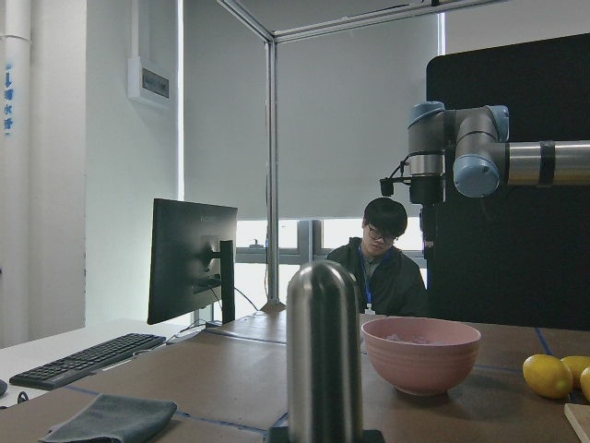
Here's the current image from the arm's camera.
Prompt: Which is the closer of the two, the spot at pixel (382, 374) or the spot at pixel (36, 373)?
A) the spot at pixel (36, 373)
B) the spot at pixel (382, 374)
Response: B) the spot at pixel (382, 374)

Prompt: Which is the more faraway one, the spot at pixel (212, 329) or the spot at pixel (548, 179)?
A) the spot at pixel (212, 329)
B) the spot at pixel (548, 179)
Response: A) the spot at pixel (212, 329)

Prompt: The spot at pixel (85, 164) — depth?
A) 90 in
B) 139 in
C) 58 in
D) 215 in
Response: A) 90 in

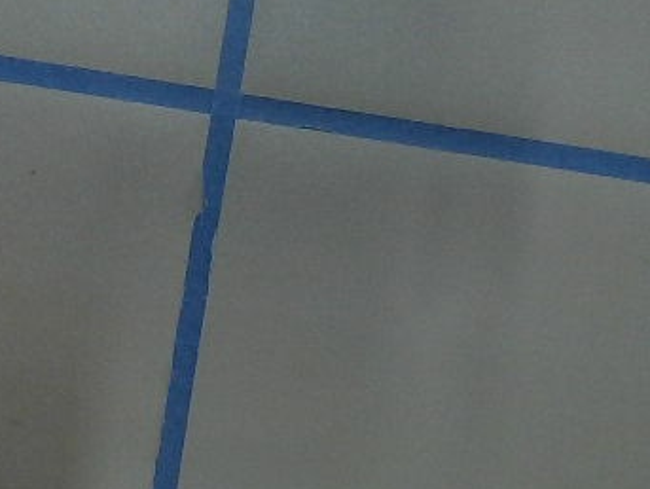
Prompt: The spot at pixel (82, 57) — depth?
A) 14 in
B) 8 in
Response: A) 14 in

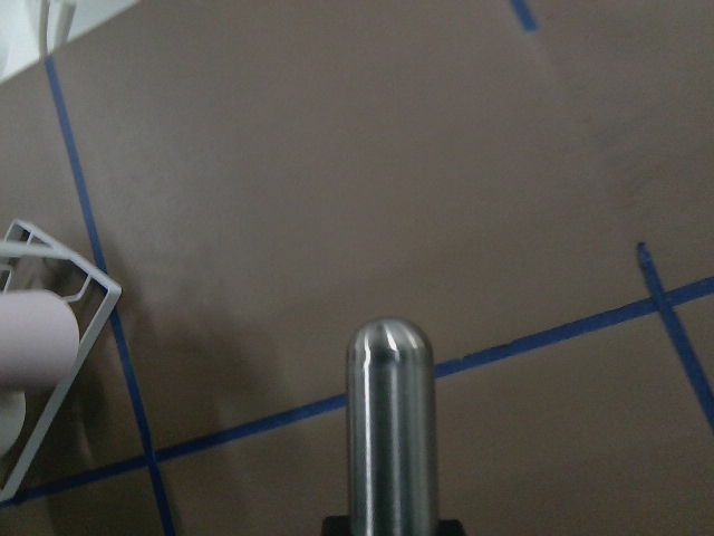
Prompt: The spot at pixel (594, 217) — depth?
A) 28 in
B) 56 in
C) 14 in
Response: C) 14 in

